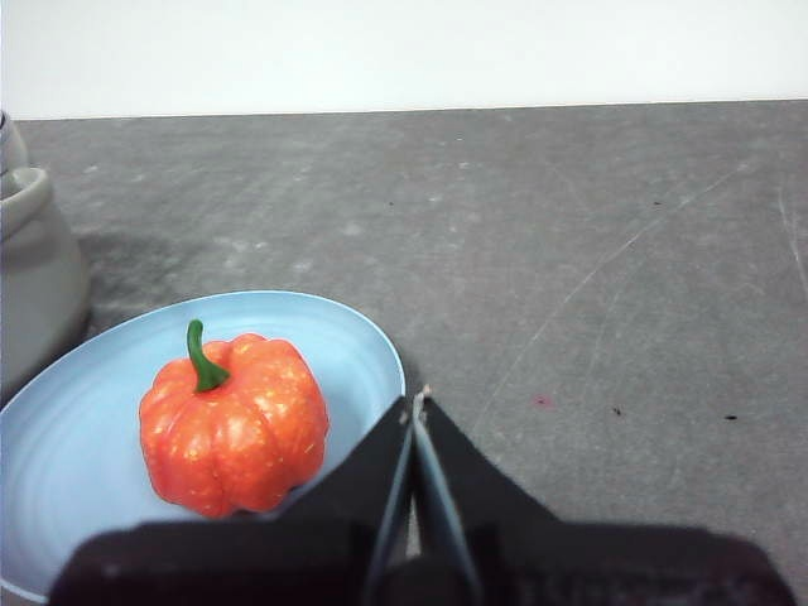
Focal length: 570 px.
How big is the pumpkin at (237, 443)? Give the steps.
Physical size ≈ 7.9 cm
Endpoints: (214, 340), (253, 511)
Size in pixels = √((253 - 214)² + (511 - 340)²) = 175 px
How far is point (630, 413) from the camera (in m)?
0.283
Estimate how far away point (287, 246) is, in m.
0.454
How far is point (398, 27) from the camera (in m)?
0.693
